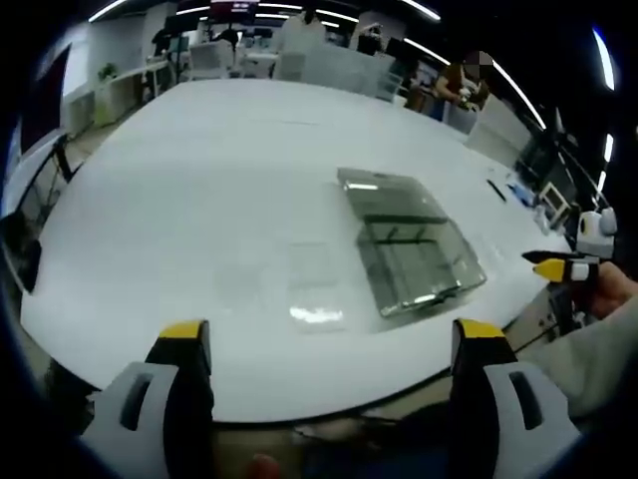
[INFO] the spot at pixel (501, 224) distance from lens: 45cm
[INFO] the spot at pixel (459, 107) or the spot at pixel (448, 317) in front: The spot at pixel (448, 317)
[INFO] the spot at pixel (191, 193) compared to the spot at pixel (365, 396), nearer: The spot at pixel (365, 396)
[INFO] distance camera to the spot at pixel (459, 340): 8cm
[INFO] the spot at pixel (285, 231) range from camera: 26cm
